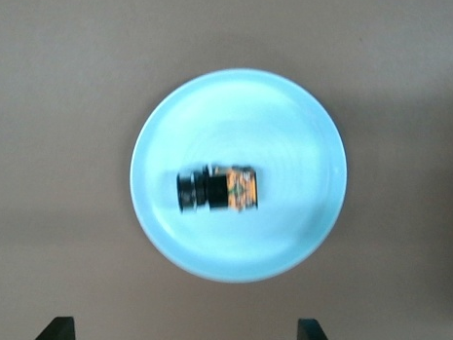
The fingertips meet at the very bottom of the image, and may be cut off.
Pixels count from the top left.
Give the distance from the end effector fingertips to the round pale blue plate at pixel (x=284, y=124). (in inches) No need to be exact. Just the number.
=> 9
how much distance between gripper fingers and the orange switch at pixel (x=217, y=189)
(in inches) No need to be exact. Just the number.
=> 7
